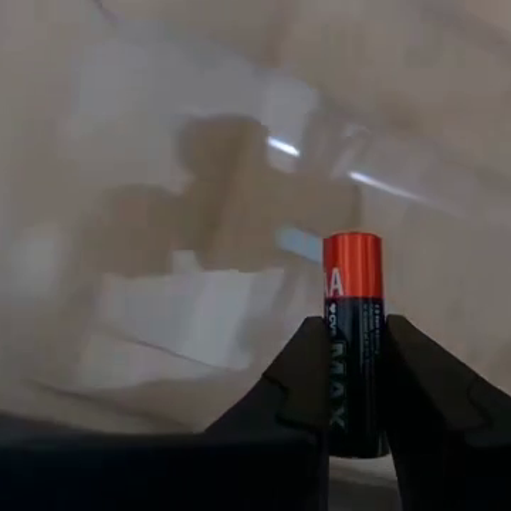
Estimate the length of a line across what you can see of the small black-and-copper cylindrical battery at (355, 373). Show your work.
Physical size ~ 4.4 cm
Endpoints: (352, 233), (358, 457)
Apparent size = sqrt((358 - 352)**2 + (457 - 233)**2) = 224 px
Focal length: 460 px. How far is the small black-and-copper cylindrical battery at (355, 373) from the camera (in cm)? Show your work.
Distance = focal length * physical size / apparent size = 460 * 4.4 / 224 = 9.0 cm
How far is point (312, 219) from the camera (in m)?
0.18
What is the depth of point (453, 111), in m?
0.18
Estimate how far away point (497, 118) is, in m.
0.19
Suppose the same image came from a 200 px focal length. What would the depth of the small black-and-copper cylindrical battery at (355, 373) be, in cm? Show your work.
Distance = focal length * physical size / apparent size = 200 * 4.4 / 224 = 3.9 cm
